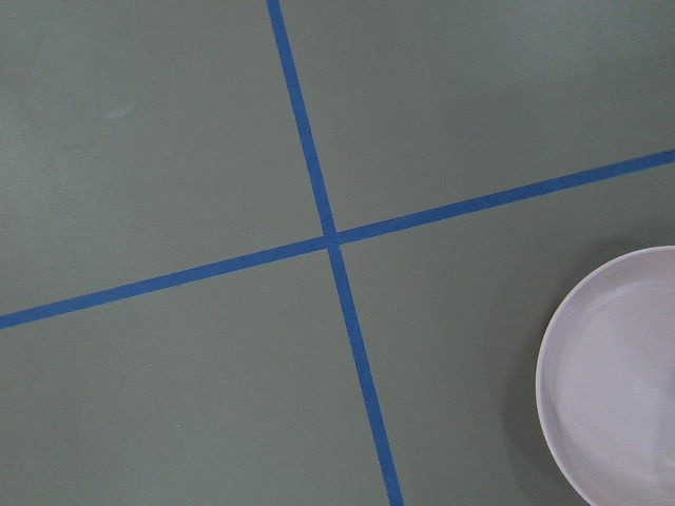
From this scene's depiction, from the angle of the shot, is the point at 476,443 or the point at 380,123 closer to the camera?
the point at 476,443

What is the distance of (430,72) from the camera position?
1.278 feet

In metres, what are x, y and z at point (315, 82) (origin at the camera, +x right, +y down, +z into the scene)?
(-0.017, -0.138, 0.392)

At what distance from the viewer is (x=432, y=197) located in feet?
1.245

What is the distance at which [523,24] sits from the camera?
0.391 metres

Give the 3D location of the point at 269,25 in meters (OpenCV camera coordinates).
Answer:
(-0.055, -0.187, 0.398)

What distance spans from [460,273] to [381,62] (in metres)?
0.179

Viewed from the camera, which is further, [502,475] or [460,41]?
[460,41]

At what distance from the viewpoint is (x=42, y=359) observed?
0.378 m

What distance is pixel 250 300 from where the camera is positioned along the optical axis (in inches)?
14.84

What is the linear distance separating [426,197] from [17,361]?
1.123ft

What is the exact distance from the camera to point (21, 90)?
40.1 centimetres

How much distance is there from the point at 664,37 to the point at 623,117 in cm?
7.5

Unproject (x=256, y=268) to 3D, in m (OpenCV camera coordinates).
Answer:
(-0.063, 0.010, 0.379)

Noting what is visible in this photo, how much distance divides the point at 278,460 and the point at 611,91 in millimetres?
382

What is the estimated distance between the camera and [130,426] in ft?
1.218

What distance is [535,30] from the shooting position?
390 millimetres

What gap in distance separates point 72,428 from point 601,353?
0.400 metres

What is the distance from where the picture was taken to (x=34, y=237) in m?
0.388

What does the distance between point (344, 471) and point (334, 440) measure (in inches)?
0.93
